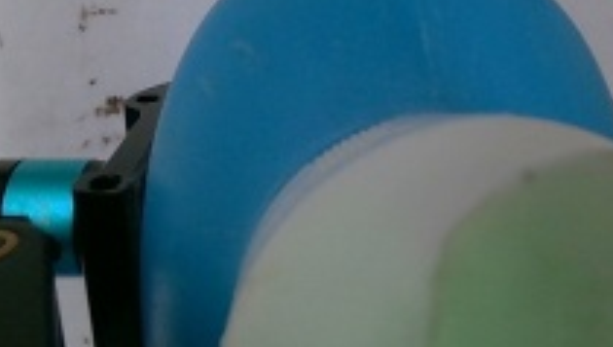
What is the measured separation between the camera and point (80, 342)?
235 mm

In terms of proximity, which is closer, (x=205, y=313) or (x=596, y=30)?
(x=205, y=313)

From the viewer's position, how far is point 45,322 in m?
0.074

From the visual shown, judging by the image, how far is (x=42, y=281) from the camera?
81 millimetres

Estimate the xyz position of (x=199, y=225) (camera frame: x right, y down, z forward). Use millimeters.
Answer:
(-15, 7, 89)

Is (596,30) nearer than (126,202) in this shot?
No

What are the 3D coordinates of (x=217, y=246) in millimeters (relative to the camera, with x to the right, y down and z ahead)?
(-12, 10, 87)

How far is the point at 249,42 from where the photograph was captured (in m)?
0.094

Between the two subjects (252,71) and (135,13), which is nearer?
(252,71)

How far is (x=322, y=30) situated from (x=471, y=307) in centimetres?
4.9

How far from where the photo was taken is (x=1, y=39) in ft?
0.727

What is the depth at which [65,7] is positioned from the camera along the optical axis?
0.726ft

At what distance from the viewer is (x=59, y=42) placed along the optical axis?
22.3cm

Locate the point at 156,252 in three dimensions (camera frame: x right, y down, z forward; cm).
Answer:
(-2.2, 1.1, 9.4)

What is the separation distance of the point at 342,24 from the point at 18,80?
17.0cm

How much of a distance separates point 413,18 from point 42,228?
6.6 cm

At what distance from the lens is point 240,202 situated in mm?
87

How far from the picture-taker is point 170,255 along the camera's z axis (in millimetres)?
91

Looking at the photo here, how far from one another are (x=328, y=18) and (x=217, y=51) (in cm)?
1.8

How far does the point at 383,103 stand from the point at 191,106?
0.096 feet
